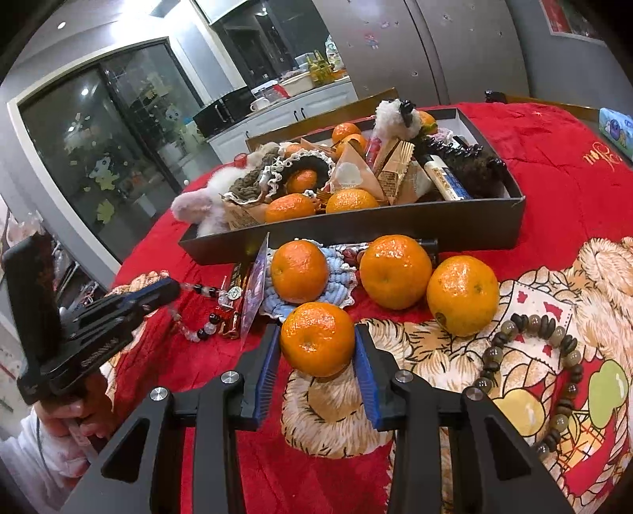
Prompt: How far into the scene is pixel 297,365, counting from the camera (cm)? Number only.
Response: 10.6

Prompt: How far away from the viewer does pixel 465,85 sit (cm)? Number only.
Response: 70.3

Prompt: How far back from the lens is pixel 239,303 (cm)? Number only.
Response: 18.0

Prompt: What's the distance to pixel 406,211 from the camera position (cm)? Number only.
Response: 13.2

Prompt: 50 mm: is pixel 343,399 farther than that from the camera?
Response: yes

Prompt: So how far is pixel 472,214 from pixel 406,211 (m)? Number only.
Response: 0.041

